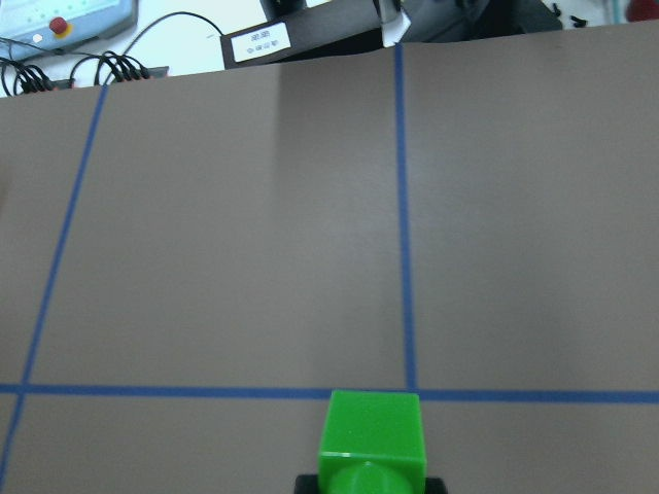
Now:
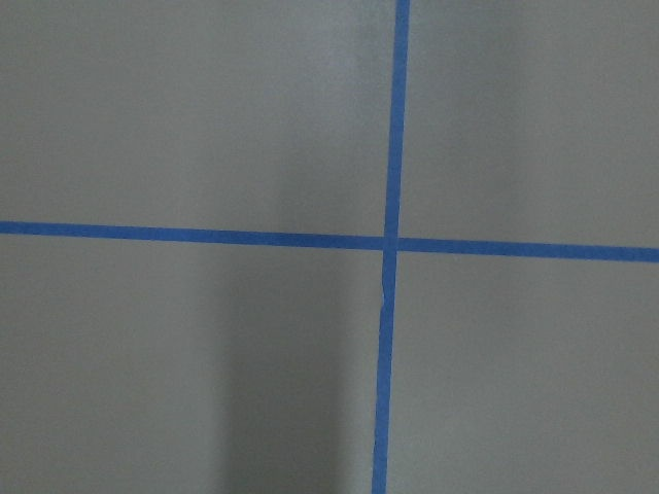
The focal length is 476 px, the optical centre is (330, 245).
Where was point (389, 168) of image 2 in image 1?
[405, 332]
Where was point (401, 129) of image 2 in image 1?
[411, 302]
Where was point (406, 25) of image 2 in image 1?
[408, 227]
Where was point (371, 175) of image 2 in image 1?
[391, 339]
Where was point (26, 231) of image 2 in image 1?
[118, 397]
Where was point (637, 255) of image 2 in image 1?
[619, 394]
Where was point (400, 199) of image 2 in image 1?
[415, 356]
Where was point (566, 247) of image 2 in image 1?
[558, 390]
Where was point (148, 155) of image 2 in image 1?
[218, 332]
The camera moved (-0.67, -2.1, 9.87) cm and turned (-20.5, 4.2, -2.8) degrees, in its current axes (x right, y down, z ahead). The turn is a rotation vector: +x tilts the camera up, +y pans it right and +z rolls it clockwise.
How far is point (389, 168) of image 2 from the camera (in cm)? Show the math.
Same point in image 1: (405, 332)
Lens distortion: small
Without the rotation = (405, 332) rotated by (20.5, -4.2, 2.8) degrees = (369, 163)
Shift in x = 369 - 389 = -20 px
Pixels from centre = 369 - 330 = 39 px
Depth = (focal length * move right - pixels from centre * move ahead) / shift = (476 * (-0.67) - 39 * 9.87) / (-20) = (-318.92 - 384.93) / (-20) = -703.85 / (-20) = 35.2 cm
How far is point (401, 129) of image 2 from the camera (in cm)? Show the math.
Same point in image 1: (411, 302)
Lens distortion: small
Without the rotation = (411, 302) rotated by (20.5, -4.2, 2.8) degrees = (378, 133)
Shift in x = 378 - 401 = -23 px
Pixels from centre = 378 - 330 = 48 px
Depth = (focal length * move right - pixels from centre * move ahead) / shift = (476 * (-0.67) - 48 * 9.87) / (-23) = (-318.92 - 473.76) / (-23) = -792.68 / (-23) = 34.5 cm
